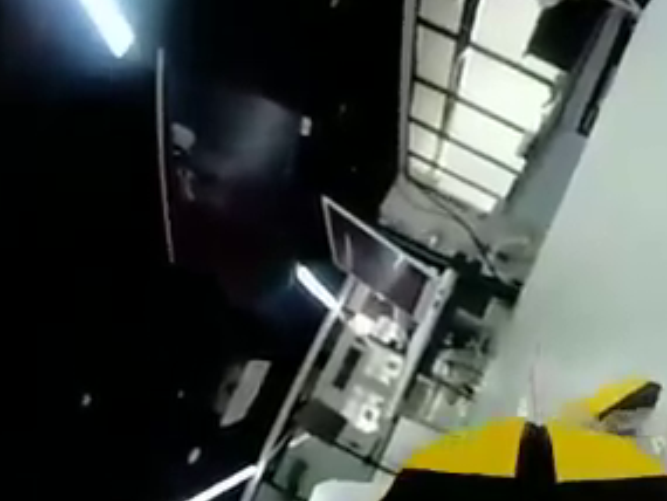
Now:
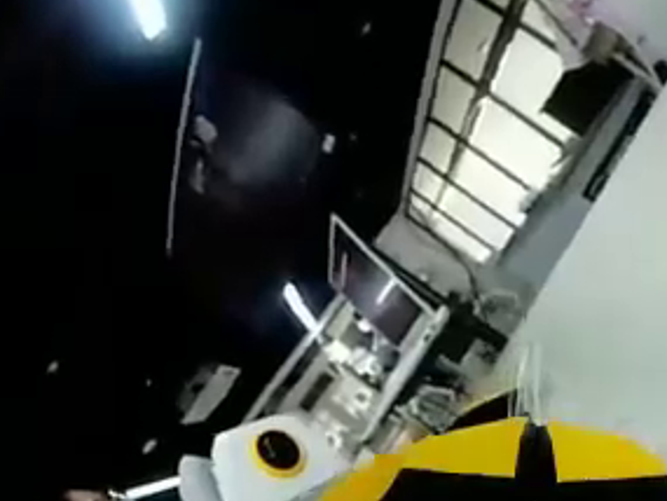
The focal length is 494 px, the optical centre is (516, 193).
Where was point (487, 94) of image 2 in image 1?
[469, 45]
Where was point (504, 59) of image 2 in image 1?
[480, 8]
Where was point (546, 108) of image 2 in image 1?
[529, 50]
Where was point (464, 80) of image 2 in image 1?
[443, 35]
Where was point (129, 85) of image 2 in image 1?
[102, 103]
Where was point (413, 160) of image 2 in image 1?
[405, 122]
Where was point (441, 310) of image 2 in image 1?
[447, 273]
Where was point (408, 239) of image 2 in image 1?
[411, 204]
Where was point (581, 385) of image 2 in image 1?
[619, 344]
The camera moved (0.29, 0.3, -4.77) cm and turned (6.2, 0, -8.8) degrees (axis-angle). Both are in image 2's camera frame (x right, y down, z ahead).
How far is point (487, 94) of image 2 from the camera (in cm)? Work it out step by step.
Match in image 1: (469, 45)
Lens distortion: small
Without the rotation = (469, 45) rotated by (-6.2, 0, 8.8) degrees = (489, 96)
Shift in x = 489 - 487 = 2 px, too small to triangulate
Depth by eye ≈ 462.5 cm
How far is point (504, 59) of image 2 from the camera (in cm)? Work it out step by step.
Match in image 1: (480, 8)
Lens distortion: too large to triangulate
Depth by eye ≈ 426.1 cm
